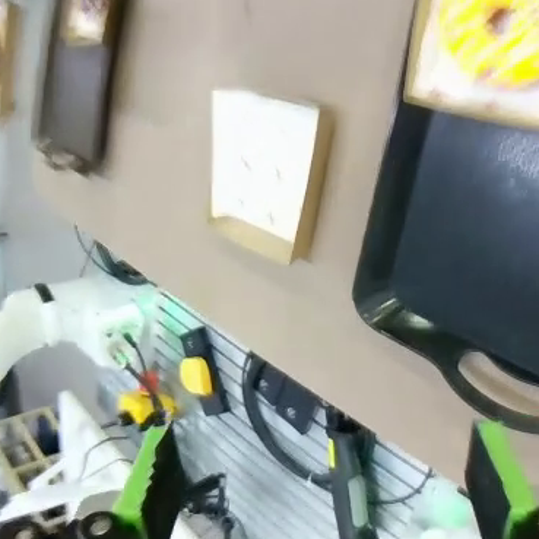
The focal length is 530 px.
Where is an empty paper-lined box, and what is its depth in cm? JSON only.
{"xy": [268, 168], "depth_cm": 49.5}
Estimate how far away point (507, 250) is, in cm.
35.8
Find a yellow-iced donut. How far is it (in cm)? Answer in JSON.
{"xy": [509, 16], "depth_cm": 29.1}
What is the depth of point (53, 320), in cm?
87.9
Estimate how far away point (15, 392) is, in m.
4.08
